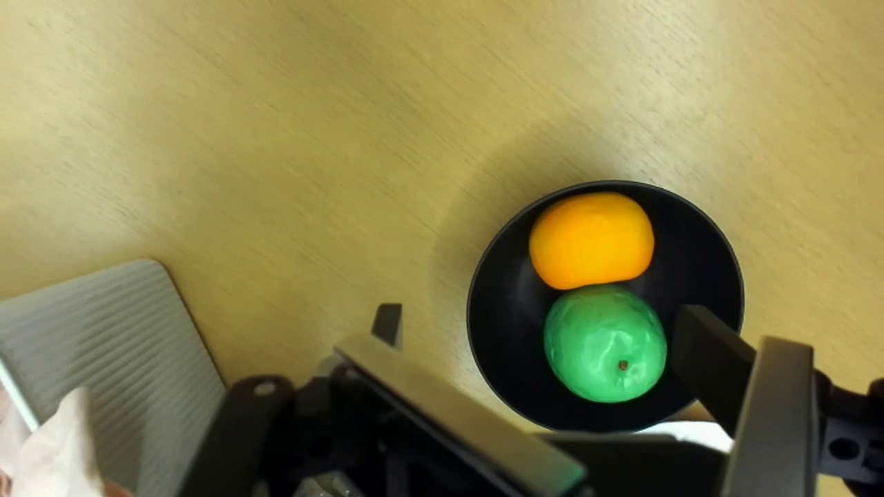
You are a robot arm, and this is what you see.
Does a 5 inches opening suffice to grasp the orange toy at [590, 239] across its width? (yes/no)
yes
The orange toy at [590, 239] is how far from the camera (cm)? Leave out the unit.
30.8
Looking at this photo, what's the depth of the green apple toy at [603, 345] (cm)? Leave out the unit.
31.7
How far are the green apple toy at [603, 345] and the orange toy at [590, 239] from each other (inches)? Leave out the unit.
2.7
